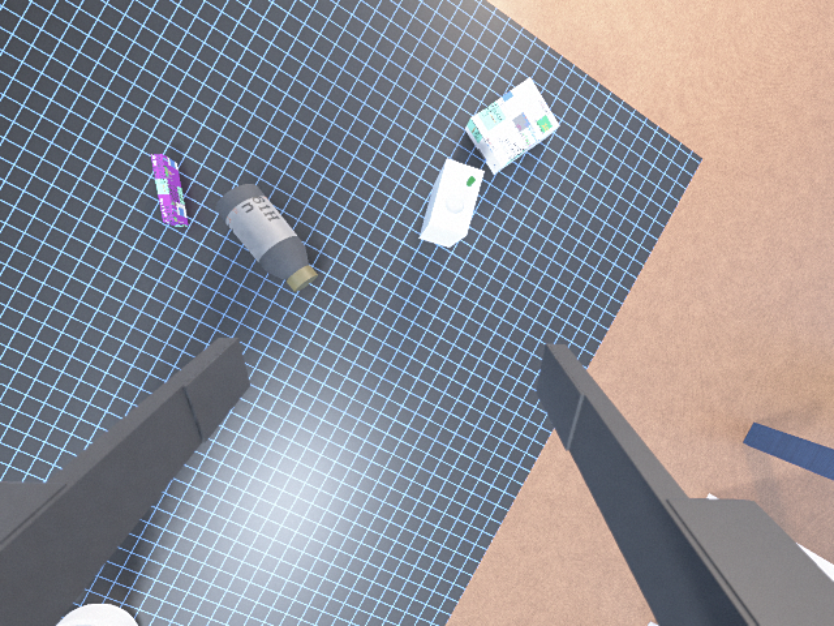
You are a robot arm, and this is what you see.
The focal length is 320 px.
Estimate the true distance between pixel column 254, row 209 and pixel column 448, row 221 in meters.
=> 0.188 metres.
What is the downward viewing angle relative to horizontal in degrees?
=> 83°.
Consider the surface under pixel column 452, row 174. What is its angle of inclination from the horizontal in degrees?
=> 0°.
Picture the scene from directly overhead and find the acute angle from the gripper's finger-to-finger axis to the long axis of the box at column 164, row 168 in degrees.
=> 81°.
